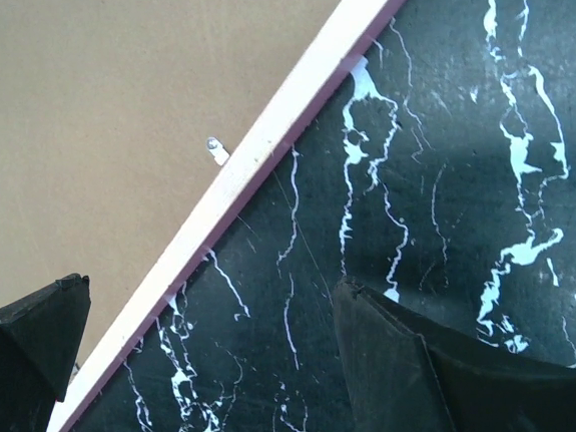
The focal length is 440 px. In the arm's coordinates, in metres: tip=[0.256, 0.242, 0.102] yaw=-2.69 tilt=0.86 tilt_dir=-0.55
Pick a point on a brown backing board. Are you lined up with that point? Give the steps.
Brown backing board: pixel (62, 94)
Spot straight below the gripper: (303, 242)
Error right in the image ≈ -0.157 m
Error up in the image ≈ 0.082 m
Image right, in the arm's axes = (cos(yaw), sin(yaw)) = (cos(-2.69), sin(-2.69)) = (-0.900, -0.436)
Image up, in the arm's axes = (-sin(yaw), cos(yaw)) = (0.436, -0.900)
Move = error right × image right + error up × image up = -0.157 × (-0.900, -0.436) + 0.082 × (0.436, -0.900) = (0.177, -0.005) m
Target = tip + move = (0.256, 0.242) + (0.177, -0.005) = (0.433, 0.237) m
Distance to move = √(0.177² + (-0.005)²) = 0.177 m
Lined up (within 0.02 m)? 0.177 ≥ 0.02, so no
